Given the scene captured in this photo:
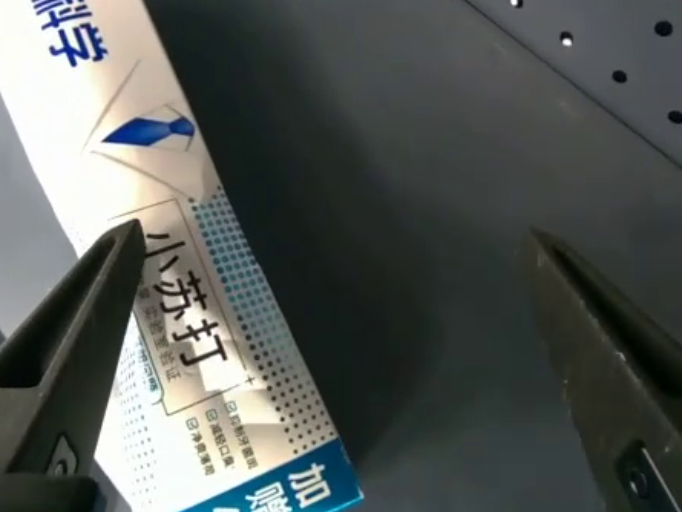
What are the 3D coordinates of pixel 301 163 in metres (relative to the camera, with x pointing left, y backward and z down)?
(0.016, -0.194, -0.035)

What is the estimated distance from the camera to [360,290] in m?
0.18

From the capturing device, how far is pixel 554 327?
0.355ft

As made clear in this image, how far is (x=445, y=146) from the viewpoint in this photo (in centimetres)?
19.8

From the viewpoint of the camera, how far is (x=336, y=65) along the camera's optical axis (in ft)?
0.70

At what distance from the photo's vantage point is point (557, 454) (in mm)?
156

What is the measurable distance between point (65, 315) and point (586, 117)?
0.20m

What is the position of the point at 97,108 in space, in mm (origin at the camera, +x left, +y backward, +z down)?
(71, -141, -43)

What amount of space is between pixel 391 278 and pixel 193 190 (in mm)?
75

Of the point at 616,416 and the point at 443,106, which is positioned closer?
the point at 616,416

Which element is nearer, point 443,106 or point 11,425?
point 11,425

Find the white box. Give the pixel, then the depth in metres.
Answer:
(177, 293), 0.125 metres

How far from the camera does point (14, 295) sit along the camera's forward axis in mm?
168

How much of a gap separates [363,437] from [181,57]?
16.7cm

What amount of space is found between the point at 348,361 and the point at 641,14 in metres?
0.15

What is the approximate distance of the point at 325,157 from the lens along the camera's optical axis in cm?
19.6

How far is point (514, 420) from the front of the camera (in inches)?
6.27

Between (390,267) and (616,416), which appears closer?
(616,416)
